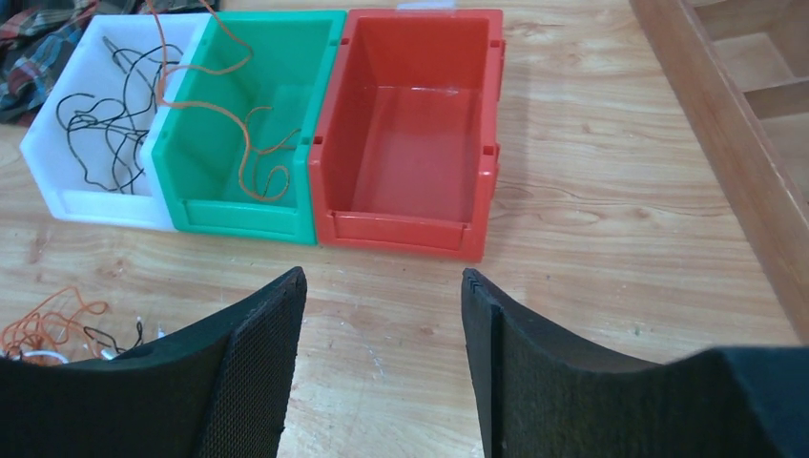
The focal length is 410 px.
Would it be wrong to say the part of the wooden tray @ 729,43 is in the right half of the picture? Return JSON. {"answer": "no"}
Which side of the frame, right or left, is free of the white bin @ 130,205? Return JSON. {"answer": "right"}
